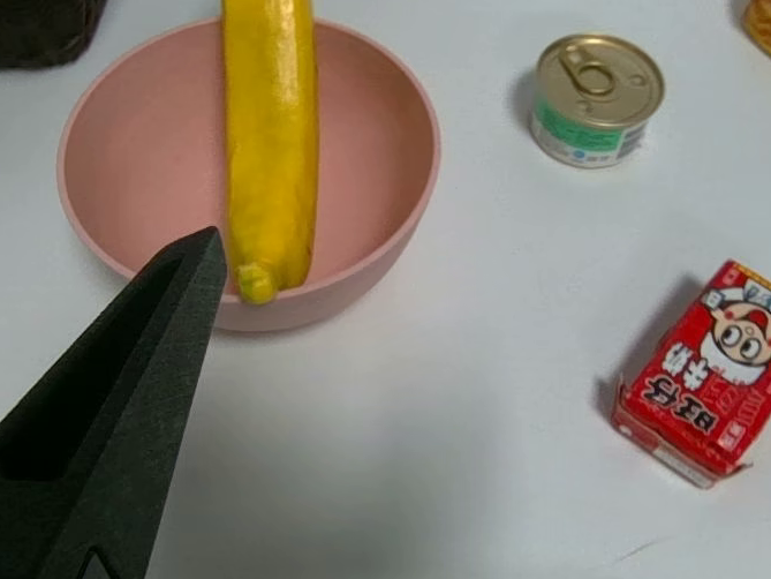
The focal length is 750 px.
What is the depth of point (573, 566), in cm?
29.5
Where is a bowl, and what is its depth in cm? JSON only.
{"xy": [137, 147], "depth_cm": 35.1}
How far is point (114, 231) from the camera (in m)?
0.316
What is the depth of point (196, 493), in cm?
30.1
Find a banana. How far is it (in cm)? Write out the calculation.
Pixel: (267, 88)
Endpoints: (224, 87), (317, 84)
Span in the image = √((317 - 224)² + (87 - 84)²) = 93 px
Actual span ≈ 3.8 cm
Distance = focal length × actual span / span in the image = 750 × 3.8 / 93 = 30.6 cm
